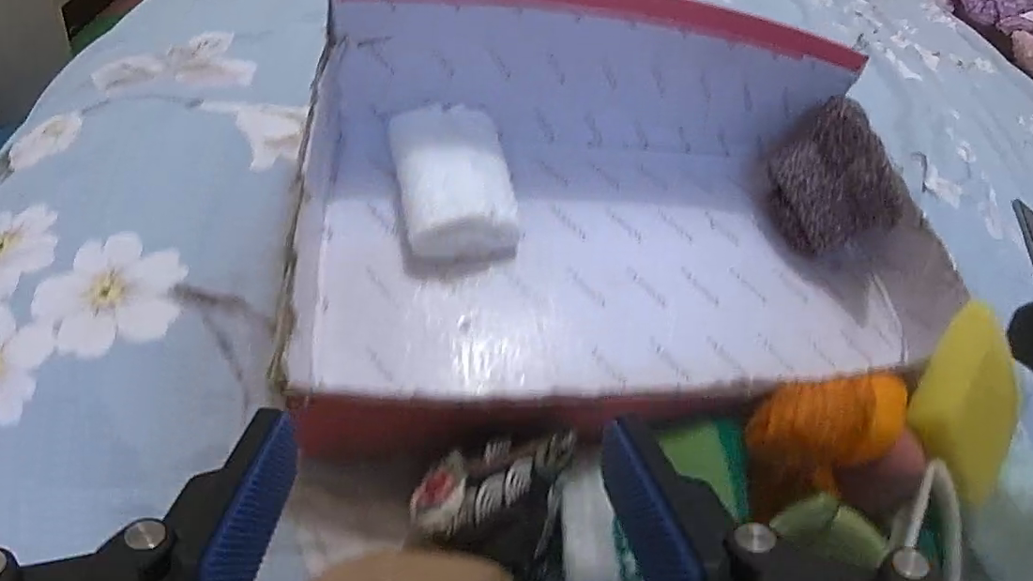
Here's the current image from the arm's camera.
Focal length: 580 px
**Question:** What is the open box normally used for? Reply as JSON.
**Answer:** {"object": "open box", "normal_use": "holding or storing things"}

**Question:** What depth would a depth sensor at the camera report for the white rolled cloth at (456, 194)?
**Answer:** 22.3 centimetres

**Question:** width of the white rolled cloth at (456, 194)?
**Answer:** 4.7 centimetres

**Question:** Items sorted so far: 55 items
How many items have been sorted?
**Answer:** So far, 55 items have been sorted.

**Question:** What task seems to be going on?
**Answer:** The gripper seems to be moving small items into or out of a box.

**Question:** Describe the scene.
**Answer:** An open box with a pale, patterned inside and red edges sits on a light blue cloth printed with white flowers. Inside it are a white bundle on the left and a dark brownish fuzzy bundle on the right. Several colourful items, including orange, yellow and green ones, lie in front of it near the gripper's two fingers.

